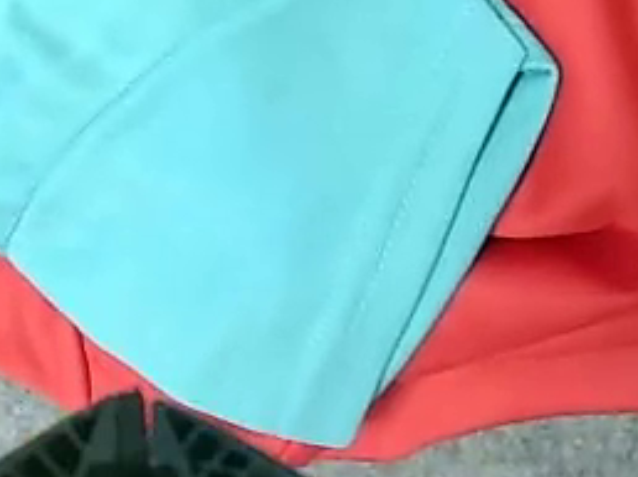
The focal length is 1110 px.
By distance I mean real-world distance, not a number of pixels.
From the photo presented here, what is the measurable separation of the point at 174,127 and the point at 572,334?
99mm

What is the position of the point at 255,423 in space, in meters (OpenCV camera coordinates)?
(-0.015, 0.044, 0.264)

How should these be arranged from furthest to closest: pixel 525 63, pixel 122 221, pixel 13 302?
pixel 13 302 → pixel 122 221 → pixel 525 63

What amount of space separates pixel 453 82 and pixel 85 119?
0.275 ft

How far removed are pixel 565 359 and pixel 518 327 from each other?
0.024 m

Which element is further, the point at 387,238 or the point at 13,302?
the point at 13,302

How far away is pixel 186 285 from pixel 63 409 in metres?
0.082

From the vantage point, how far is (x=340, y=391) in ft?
0.834

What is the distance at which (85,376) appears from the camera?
0.297 metres

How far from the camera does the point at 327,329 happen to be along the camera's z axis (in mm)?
248

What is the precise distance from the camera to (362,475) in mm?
298

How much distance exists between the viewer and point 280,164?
0.244 metres

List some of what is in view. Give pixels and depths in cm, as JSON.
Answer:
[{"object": "teal shirt", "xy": [243, 85], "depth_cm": 24.4}]

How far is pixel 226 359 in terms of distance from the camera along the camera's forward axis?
0.259 metres

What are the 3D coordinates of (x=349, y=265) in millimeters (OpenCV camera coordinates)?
(7, 6, 242)

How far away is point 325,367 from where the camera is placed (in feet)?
0.825

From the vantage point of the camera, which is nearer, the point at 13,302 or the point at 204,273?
the point at 204,273

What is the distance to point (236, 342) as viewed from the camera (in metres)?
0.257
